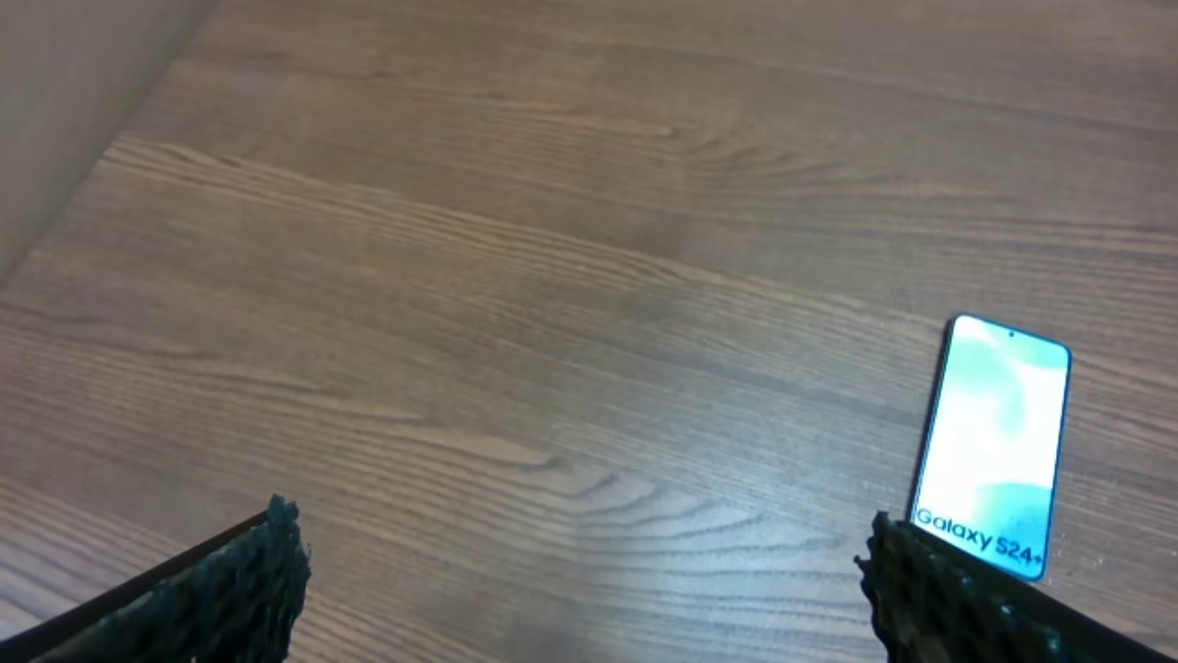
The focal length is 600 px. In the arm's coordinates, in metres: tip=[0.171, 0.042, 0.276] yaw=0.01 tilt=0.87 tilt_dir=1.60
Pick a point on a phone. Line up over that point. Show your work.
Phone: pixel (983, 500)
Where the gripper would land: (600, 581)
Error right in the image ~ 0.229 m
Error up in the image ~ 0.045 m
Image right, in the arm's axes = (cos(yaw), sin(yaw)) = (cos(0.01), sin(0.01)) = (1.000, 0.010)
Image up, in the arm's axes = (-sin(yaw), cos(yaw)) = (-0.010, 1.000)
Move = error right * image right + error up * image up = 0.229 * (1.000, 0.010) + 0.045 * (-0.010, 1.000) = (0.229, 0.047) m
Goal = tip + move = (0.171, 0.042) + (0.229, 0.047) = (0.400, 0.089) m
Distance to move = sqrt(0.229**2 + 0.047**2) = 0.234 m
Already lined up (within 0.02 m)? 0.234 >= 0.02, so no
